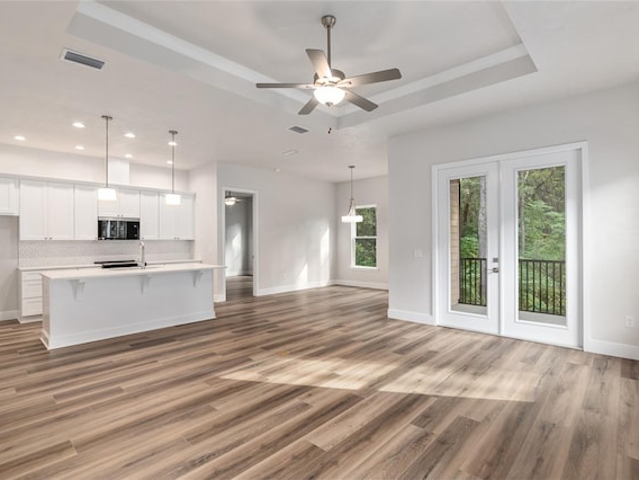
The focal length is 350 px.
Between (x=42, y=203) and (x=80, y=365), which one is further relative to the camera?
(x=42, y=203)

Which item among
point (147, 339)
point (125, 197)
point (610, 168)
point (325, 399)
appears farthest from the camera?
point (125, 197)

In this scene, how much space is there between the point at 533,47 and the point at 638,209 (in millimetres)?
2026

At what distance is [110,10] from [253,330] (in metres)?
3.93

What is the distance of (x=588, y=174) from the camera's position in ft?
12.6

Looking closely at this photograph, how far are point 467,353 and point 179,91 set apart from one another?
4.37m

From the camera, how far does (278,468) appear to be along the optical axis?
200 cm

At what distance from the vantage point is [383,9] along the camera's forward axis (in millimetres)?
3019

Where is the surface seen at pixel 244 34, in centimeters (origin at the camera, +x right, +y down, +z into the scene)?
(-72, -199, 342)

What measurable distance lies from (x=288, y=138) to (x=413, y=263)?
2.85 m

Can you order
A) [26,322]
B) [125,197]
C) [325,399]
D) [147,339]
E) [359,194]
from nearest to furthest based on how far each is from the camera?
[325,399]
[147,339]
[26,322]
[125,197]
[359,194]

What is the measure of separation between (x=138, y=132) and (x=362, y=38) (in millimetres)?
3812

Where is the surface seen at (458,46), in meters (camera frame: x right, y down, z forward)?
(1.43, -1.99, 3.58)

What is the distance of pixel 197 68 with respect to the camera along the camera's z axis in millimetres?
3716

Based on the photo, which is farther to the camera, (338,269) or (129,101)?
(338,269)

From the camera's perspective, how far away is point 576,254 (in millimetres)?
3956

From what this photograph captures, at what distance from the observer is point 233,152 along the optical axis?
6751 millimetres

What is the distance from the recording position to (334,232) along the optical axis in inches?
401

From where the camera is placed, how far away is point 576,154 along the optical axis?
3940 mm

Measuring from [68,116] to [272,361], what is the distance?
4.25 metres

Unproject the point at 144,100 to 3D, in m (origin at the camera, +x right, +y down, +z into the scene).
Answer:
(-2.09, -1.66, 4.24)

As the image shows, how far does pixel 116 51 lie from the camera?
3166 mm

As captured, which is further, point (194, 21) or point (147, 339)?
point (147, 339)
